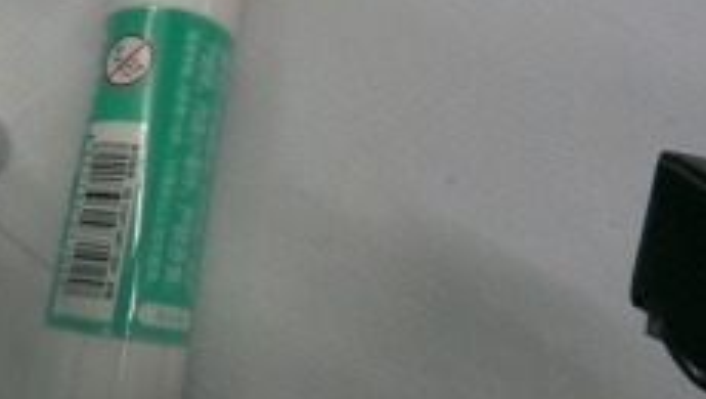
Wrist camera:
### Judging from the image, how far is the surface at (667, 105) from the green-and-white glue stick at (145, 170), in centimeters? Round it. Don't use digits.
eleven centimetres

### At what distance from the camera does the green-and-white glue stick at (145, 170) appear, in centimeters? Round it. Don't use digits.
eleven centimetres

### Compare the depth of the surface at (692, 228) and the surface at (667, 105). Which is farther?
the surface at (667, 105)

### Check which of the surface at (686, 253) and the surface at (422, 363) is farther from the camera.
the surface at (422, 363)

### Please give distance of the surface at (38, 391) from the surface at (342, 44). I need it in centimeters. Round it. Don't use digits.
nine centimetres

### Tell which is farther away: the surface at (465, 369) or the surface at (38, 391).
the surface at (465, 369)

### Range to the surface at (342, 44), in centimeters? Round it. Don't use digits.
fourteen centimetres

